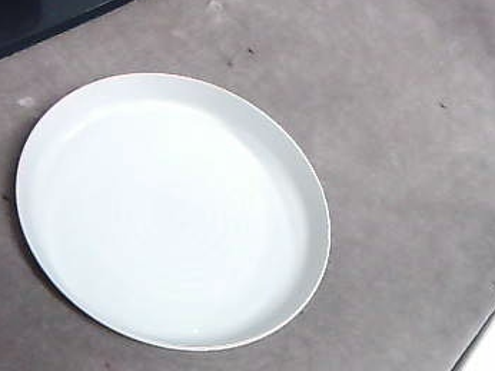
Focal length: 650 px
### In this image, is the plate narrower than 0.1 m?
No.

